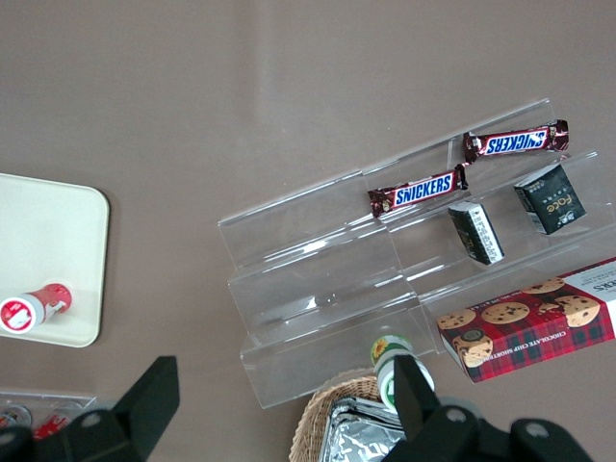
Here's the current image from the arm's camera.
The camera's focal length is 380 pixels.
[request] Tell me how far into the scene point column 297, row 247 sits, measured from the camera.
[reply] About 58.3 cm from the camera.
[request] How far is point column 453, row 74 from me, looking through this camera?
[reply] The camera is 56.0 cm from point column 453, row 74.
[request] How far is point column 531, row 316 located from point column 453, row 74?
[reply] Looks like 35.7 cm.
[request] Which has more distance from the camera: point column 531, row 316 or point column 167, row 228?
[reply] I'd go with point column 167, row 228.
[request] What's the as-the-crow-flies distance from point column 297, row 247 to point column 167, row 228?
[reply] Roughly 20.2 cm.
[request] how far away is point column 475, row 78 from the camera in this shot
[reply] It's roughly 56.1 cm from the lens.
